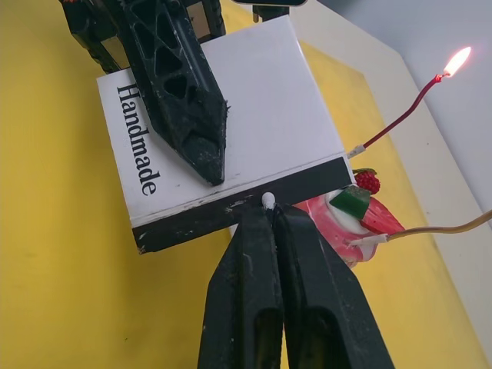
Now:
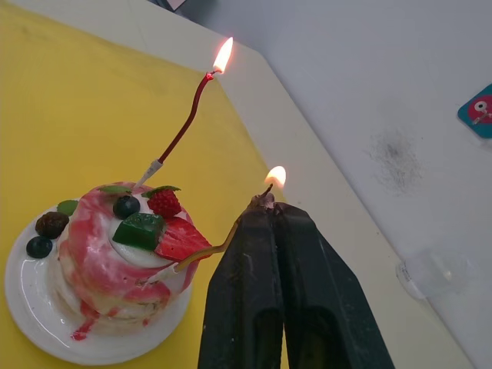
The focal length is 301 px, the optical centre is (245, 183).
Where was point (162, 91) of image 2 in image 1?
[319, 80]
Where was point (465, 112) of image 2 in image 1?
out of view
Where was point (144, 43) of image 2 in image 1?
[304, 33]
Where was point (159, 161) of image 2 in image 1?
[364, 146]
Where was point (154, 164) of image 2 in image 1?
[359, 148]
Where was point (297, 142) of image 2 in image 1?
[429, 150]
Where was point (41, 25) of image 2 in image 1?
[236, 12]
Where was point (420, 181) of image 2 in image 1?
out of view
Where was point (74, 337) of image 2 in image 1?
hidden
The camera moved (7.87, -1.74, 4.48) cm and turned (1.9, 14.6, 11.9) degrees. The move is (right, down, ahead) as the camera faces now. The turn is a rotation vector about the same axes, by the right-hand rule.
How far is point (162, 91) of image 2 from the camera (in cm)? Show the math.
Match in image 1: (319, 80)
Lens distortion: small
Without the rotation = (319, 80) rotated by (-1.9, -14.6, -11.9) degrees = (220, 88)
Shift in x = 220 - 162 = 58 px
Pixels from centre = 220 - 245 = -25 px
Depth = (focal length * move right - pixels from centre * move ahead) / shift = (301 * 7.87 - (-25) * 4.48) / 58 = (2368.87 - (-112)) / 58 = 2480.87 / 58 = 42.8 cm
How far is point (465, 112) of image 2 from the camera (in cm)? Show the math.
Match in image 1: out of view, so can't triangulate
Depth by eye ≈ 51.3 cm
